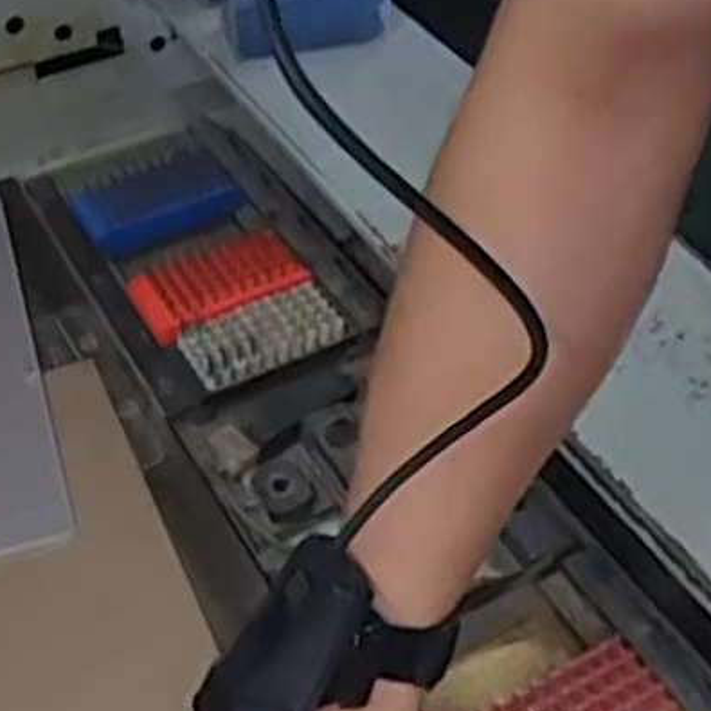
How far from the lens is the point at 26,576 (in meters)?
0.636

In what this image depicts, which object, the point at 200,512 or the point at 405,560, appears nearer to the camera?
the point at 405,560

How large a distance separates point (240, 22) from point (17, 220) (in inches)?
9.01

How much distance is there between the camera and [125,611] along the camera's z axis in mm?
631

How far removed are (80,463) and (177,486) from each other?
0.059m

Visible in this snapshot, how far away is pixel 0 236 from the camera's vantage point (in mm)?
889

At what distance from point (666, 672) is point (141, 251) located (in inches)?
18.47

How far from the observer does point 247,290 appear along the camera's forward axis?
2.543 feet

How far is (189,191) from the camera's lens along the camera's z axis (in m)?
0.848

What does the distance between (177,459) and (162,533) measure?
0.051 meters

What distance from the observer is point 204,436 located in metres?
0.719

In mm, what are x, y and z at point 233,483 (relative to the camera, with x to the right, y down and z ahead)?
(-74, 76, 701)

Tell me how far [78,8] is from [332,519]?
1.517ft

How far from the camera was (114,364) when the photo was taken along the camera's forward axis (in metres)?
0.749

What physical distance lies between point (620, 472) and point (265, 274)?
278 mm

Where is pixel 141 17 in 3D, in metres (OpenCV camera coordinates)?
(-0.171, -0.270, 0.923)

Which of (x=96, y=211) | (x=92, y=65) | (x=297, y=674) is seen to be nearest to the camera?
(x=297, y=674)

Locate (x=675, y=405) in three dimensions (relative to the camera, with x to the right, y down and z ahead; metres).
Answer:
(0.176, 0.028, 0.667)

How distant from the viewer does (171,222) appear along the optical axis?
0.846 metres

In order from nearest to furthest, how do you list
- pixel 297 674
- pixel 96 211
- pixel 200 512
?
pixel 297 674, pixel 200 512, pixel 96 211

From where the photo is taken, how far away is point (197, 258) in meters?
0.788

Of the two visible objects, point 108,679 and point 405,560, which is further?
point 108,679

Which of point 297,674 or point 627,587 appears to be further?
point 627,587
